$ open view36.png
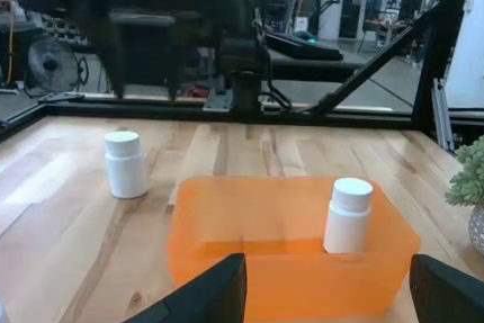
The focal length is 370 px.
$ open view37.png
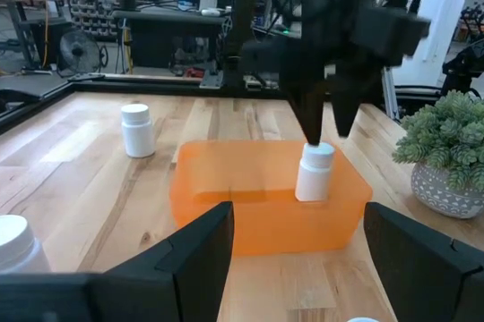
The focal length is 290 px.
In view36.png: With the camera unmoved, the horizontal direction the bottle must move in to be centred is left.
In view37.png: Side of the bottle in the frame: left.
